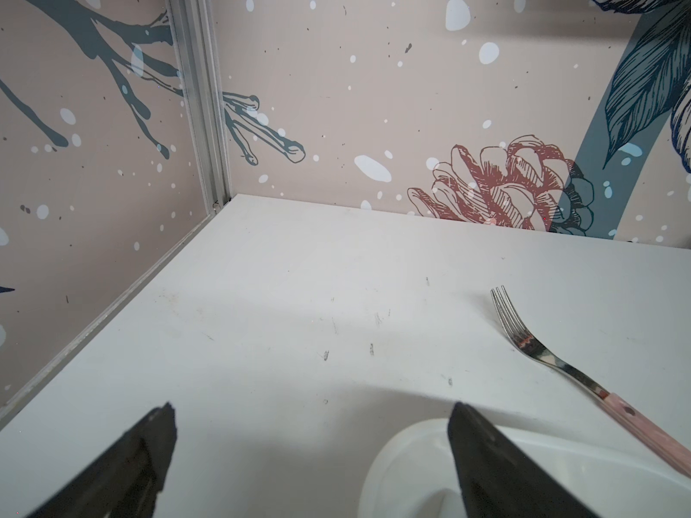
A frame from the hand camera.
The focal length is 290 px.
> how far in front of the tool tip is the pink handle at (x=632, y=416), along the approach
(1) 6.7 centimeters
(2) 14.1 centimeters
(1)
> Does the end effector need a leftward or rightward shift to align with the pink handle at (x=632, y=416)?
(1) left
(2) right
(2)
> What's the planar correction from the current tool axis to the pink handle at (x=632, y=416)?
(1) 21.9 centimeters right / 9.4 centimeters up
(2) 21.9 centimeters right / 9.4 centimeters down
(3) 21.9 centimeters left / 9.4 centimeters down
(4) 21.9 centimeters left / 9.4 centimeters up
(2)
